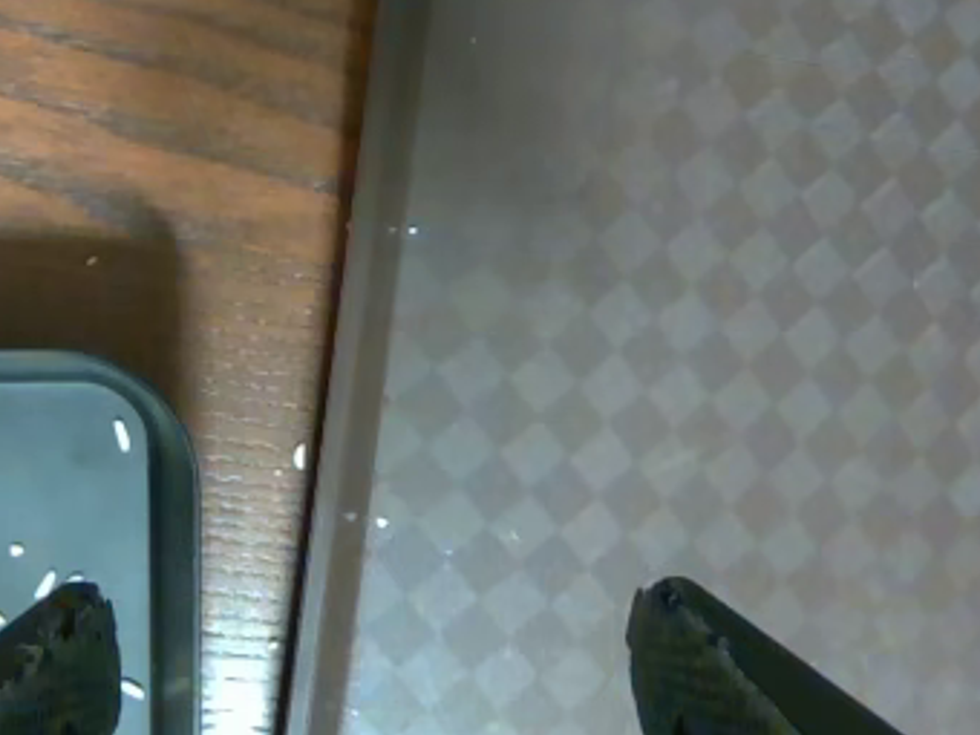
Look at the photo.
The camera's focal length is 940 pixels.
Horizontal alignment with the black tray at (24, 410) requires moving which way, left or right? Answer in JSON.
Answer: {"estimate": "left"}
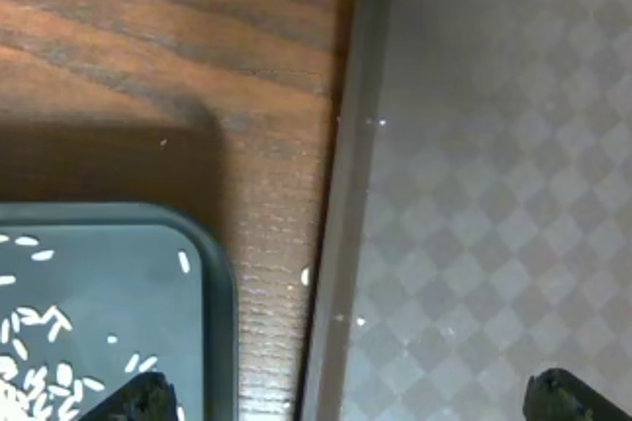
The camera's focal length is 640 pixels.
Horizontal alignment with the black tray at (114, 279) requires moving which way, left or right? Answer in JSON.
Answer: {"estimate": "left"}
